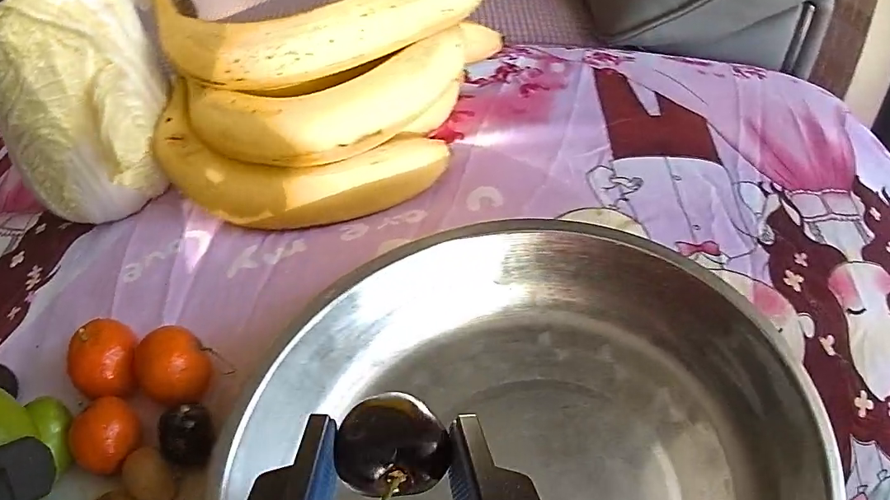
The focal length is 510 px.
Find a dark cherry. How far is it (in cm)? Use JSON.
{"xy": [393, 445], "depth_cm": 11.1}
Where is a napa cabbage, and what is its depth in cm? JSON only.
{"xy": [69, 95], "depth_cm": 20.3}
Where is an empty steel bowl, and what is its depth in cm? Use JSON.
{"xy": [708, 292], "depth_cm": 18.0}
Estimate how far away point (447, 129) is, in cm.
31.2
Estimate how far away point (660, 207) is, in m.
0.249
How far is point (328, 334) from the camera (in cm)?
19.8
